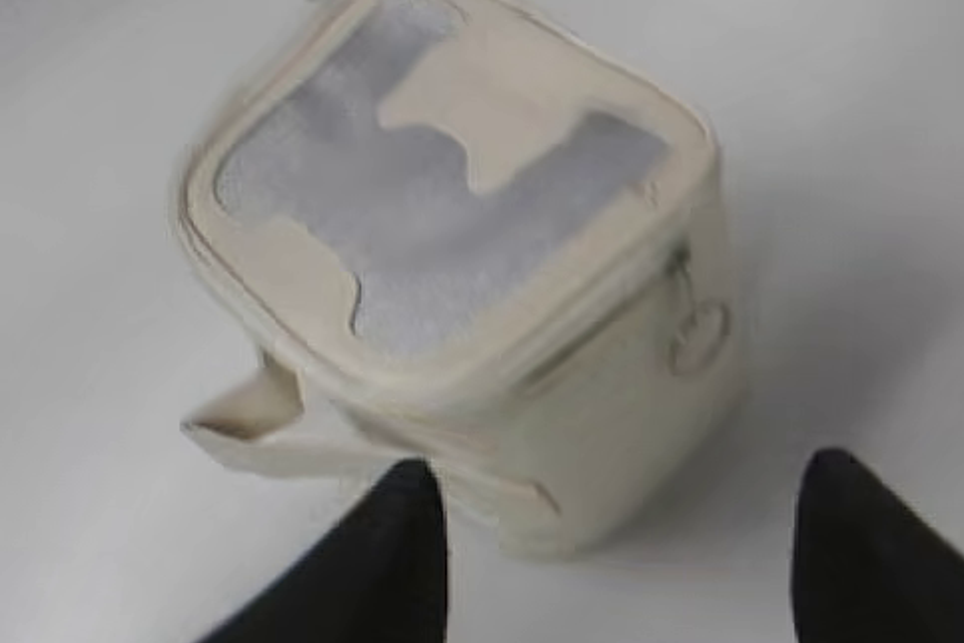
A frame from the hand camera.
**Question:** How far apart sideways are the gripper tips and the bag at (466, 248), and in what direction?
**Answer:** That's 4.3 cm left.

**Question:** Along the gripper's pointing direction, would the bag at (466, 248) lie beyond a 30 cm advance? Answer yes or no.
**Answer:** No.

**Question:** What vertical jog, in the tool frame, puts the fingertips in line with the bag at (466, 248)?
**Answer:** You'd move 2.5 cm down.

